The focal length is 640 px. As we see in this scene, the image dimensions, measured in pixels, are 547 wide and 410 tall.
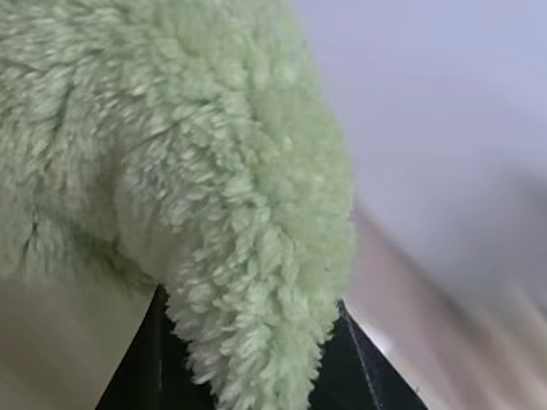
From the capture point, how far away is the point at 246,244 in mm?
66

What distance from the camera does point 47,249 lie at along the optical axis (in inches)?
3.58

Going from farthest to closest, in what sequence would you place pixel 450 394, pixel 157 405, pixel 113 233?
pixel 450 394 > pixel 113 233 > pixel 157 405

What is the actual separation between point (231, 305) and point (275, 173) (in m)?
0.015

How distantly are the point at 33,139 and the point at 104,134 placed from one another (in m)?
0.011

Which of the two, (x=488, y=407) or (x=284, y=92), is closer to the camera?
(x=284, y=92)

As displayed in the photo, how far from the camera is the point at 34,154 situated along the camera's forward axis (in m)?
0.082

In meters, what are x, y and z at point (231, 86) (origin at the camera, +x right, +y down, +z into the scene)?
(-0.005, -0.014, 0.074)

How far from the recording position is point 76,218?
0.086 meters

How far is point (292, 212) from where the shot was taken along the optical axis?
0.223 ft

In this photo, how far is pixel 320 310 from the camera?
2.65 inches

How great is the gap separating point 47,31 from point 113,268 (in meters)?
0.035

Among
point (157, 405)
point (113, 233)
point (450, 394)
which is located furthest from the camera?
point (450, 394)

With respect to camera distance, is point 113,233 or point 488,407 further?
point 488,407

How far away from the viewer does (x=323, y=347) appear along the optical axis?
67mm

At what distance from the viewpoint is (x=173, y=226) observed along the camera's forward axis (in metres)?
0.070

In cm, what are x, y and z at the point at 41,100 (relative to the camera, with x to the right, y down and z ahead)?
(-3.0, -1.4, 8.0)

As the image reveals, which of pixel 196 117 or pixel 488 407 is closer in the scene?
pixel 196 117

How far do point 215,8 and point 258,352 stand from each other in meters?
0.043

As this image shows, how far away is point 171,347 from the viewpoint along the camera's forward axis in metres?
0.065

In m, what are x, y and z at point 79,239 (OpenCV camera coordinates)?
(-0.028, 0.005, 0.090)

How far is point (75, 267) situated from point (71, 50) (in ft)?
0.109
